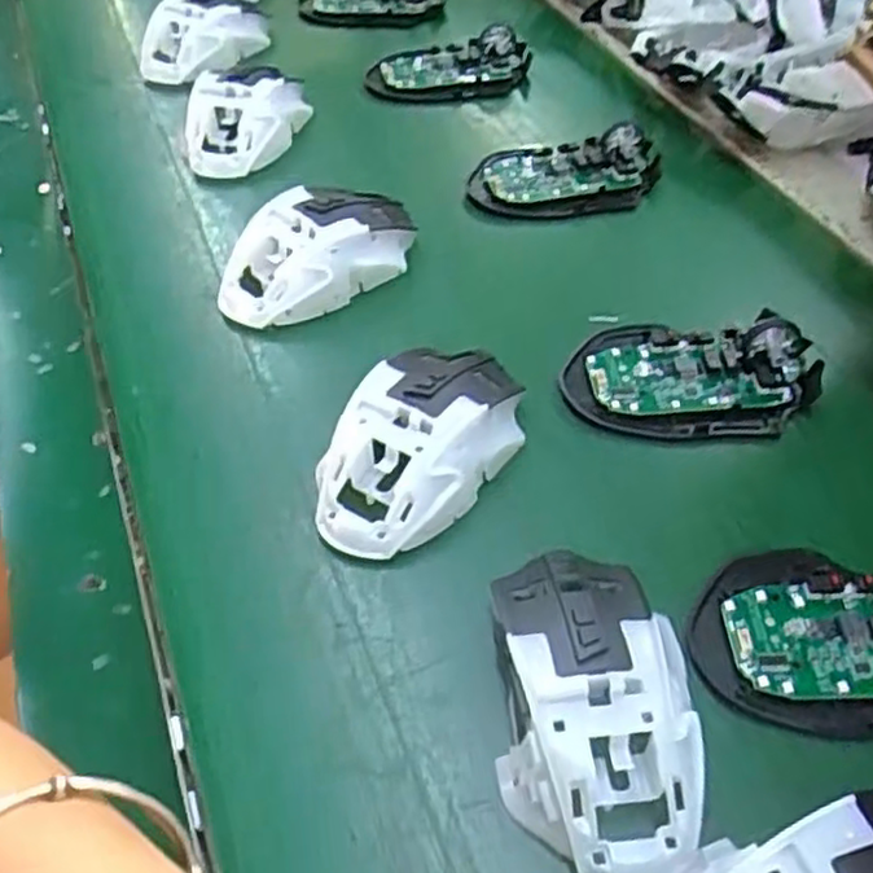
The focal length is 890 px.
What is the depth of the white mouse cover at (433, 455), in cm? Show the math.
Edges: (490, 355), (331, 548)
Actual size: about 10.7 cm
Apparent size = sqrt((490 - 331)^2 + (548 - 355)^2) = 250 px
Distance from the camera = focal length * actual size / apparent size = 890 * 10.7 / 250 = 38.1 cm
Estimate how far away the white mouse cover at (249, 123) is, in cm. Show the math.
Edges: (185, 113), (313, 113)
Actual size: about 8.3 cm
Apparent size = 313 - 185 = 128 px
Distance from the camera = focal length * actual size / apparent size = 890 * 8.3 / 128 = 57.7 cm
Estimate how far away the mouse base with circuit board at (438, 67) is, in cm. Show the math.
Edges: (372, 95), (530, 49)
Actual size: about 11.6 cm
Apparent size = sqrt((530 - 372)^2 + (95 - 49)^2) = 165 px
Distance from the camera = focal length * actual size / apparent size = 890 * 11.6 / 165 = 62.6 cm
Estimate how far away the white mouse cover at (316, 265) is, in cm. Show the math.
Edges: (218, 308), (403, 205)
Actual size: about 11.4 cm
Apparent size = sqrt((403 - 218)^2 + (308 - 205)^2) = 212 px
Distance from the camera = focal length * actual size / apparent size = 890 * 11.4 / 212 = 47.9 cm
